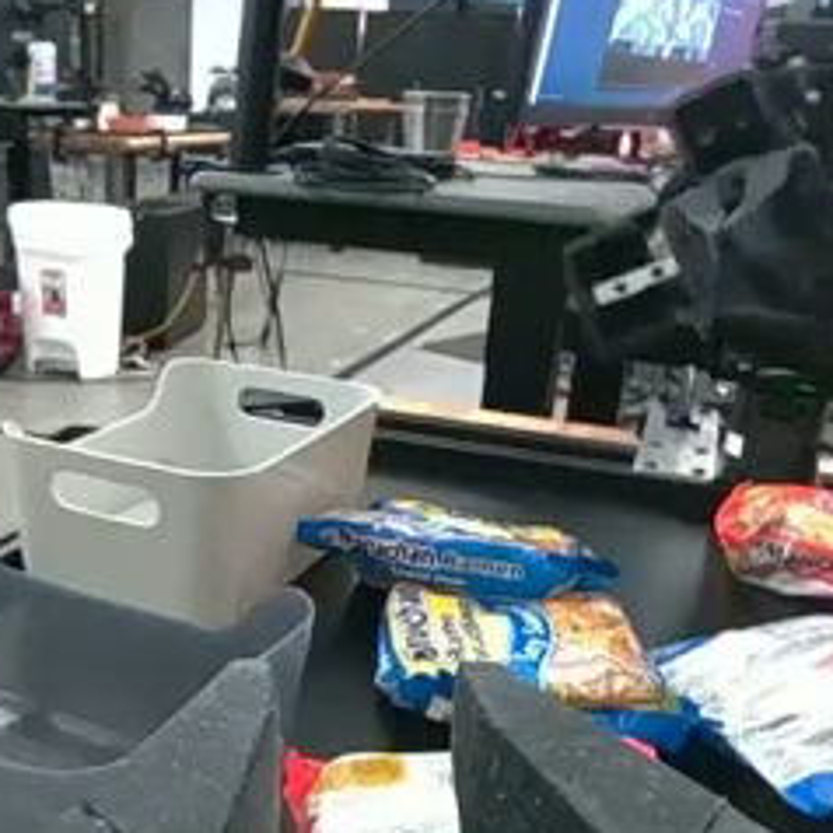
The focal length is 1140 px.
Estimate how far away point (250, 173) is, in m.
1.290
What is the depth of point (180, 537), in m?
0.511
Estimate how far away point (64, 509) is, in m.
0.536
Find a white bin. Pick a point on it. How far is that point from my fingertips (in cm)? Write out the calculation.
Where the fingertips would meet: at (370, 711), depth ≈ 11.0 cm
White bin: at (166, 502), depth ≈ 50.7 cm
Ahead = object depth - fingertip depth = 50.7 - 11.0 = 39.7 cm
Right of the fingertips ≈ -5.4 cm
Down from the fingertips ≈ -2.4 cm
Distance = √(ahead² + right² + down²) = √(39.7² + (-5.4)² + (-2.4)²) = 40.1 cm
